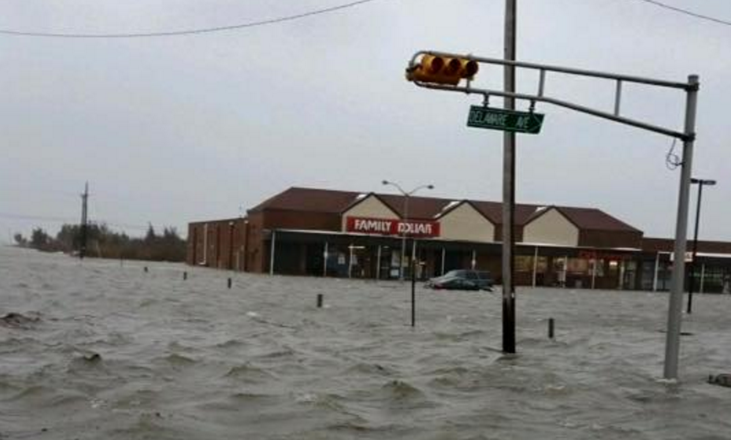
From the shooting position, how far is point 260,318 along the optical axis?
1104 inches

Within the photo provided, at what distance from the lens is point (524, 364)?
1775cm

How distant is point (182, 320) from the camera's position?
85.1 feet

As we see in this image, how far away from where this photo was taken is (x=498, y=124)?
49.4 feet

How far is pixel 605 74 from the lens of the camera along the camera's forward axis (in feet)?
47.8

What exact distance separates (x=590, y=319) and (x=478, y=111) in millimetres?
22265

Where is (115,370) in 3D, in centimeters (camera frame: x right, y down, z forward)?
(-398, 241, 1475)

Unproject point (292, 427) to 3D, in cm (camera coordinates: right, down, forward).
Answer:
(-85, 240, 1070)

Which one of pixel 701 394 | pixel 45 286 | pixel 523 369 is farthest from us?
pixel 45 286

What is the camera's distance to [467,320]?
31.6 meters

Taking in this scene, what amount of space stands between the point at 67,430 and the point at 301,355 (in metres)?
8.33

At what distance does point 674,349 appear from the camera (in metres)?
15.2

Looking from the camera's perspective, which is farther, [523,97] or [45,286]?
[45,286]

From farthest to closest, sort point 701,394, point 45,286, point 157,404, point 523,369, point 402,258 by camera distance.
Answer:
1. point 402,258
2. point 45,286
3. point 523,369
4. point 701,394
5. point 157,404

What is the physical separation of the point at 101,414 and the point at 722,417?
7996mm

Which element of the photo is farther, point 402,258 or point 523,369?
point 402,258

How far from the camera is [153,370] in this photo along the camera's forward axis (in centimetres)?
1492

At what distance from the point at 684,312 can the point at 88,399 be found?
3628 centimetres

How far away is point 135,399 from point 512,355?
9.24 meters

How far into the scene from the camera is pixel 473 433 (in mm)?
10609

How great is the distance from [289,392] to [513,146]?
25.1 feet

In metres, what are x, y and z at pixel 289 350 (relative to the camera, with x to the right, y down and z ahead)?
(-1.55, 2.66, 18.84)
